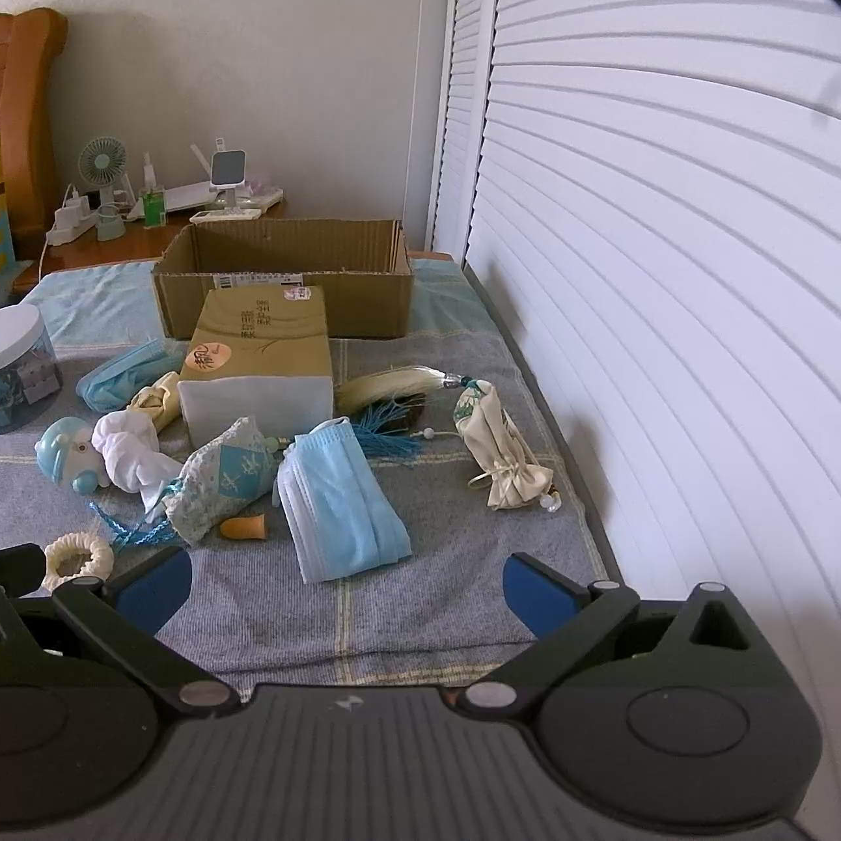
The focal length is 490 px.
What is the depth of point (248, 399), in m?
0.292
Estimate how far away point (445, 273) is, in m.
0.549
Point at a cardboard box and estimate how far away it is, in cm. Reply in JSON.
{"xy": [302, 245], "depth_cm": 49.3}
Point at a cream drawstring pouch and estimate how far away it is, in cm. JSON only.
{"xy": [487, 427], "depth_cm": 26.8}
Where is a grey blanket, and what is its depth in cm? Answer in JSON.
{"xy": [422, 619], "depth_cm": 23.2}
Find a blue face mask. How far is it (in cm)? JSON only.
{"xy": [345, 528], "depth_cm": 24.9}
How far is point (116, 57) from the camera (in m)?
0.744
